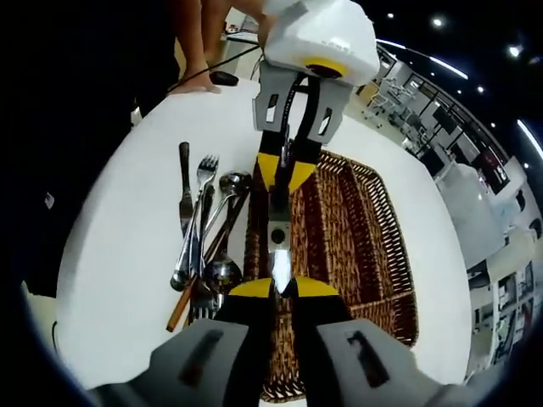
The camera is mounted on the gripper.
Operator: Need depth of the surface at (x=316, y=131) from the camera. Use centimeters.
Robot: 16cm
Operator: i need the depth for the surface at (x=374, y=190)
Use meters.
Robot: 0.36m
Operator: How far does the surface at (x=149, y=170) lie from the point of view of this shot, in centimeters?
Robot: 24cm
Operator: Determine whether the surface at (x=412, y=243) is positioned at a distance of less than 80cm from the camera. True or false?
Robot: True
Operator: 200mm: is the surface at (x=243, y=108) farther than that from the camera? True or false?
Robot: True
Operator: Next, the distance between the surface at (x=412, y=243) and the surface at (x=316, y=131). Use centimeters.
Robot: 41cm
